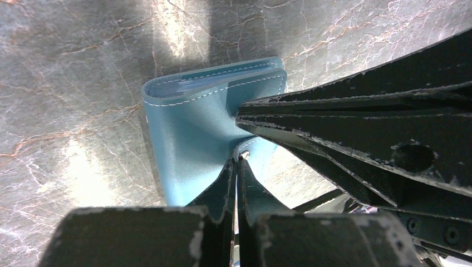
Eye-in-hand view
The card holder located at column 193, row 99, left of the hand or right of it? left
